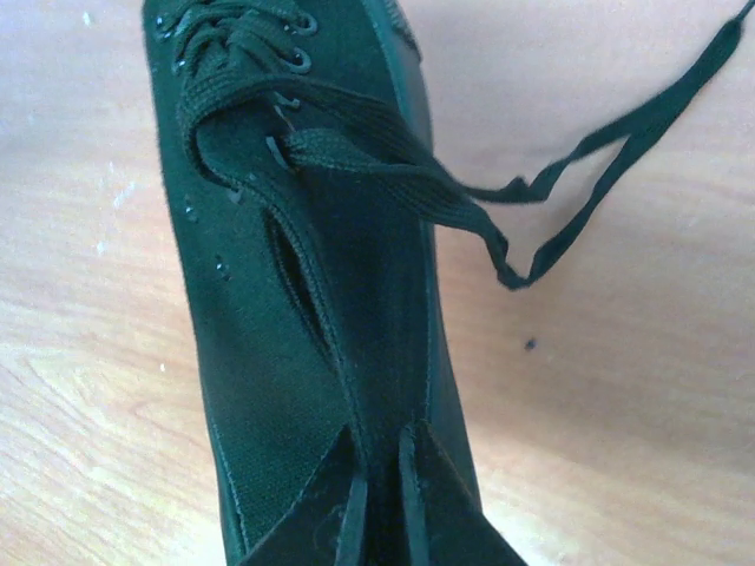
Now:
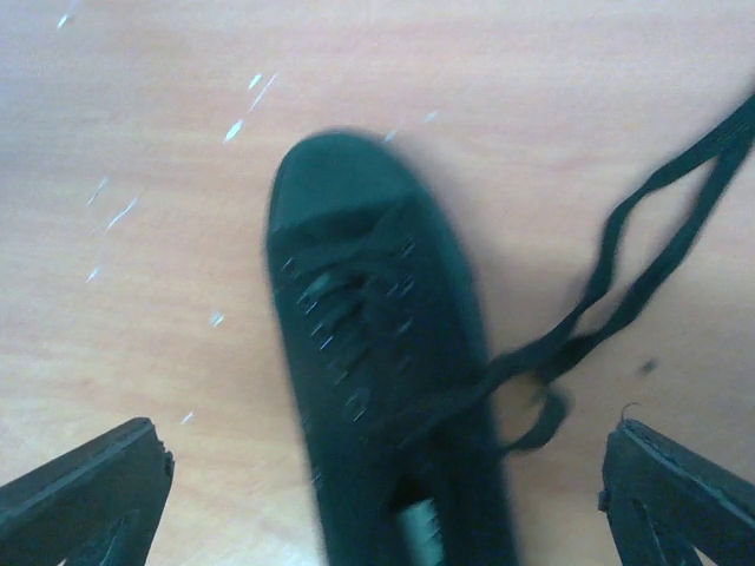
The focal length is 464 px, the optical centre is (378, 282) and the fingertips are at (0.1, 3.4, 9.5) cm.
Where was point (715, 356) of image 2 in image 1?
[586, 340]
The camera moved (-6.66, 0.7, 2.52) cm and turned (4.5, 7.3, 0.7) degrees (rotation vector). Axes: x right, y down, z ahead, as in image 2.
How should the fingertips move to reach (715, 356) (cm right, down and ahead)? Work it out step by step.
Same point in image 1: (586, 340)
Lens distortion: small
Without the rotation = (586, 340) rotated by (-4.5, -7.3, -0.7) degrees = (521, 372)
Disparity in x = 521 - 715 = -194 px
Pixels from centre = 521 - 378 = 143 px
Depth = (focal length · move right - pixels from centre · move ahead) / disparity = (464 · (-6.66) - 143 · 2.52) / (-194) = (-3090.24 - 360.36) / (-194) = -3450.6 / (-194) = 17.8 cm
Right of the camera ≈ 13.1 cm
Down from the camera ≈ 2.9 cm
Offset = (right, down, depth) - fingertips = (13.1, 2.9, 17.8) - (0.1, 3.4, 9.5) = (13.0, -0.5, 8.3) cm
Would closing now pinch that exact spot? no
